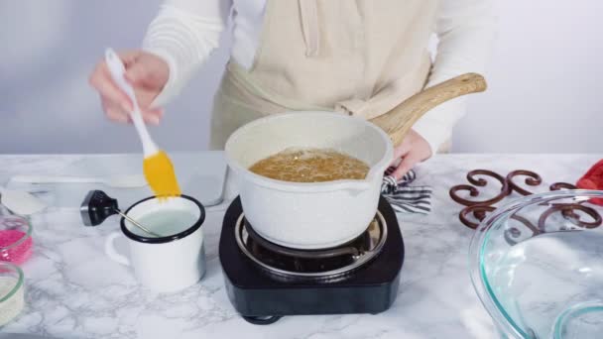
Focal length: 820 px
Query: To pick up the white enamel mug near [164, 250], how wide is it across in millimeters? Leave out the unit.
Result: 97
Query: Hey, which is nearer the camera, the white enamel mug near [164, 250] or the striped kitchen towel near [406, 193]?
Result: white enamel mug
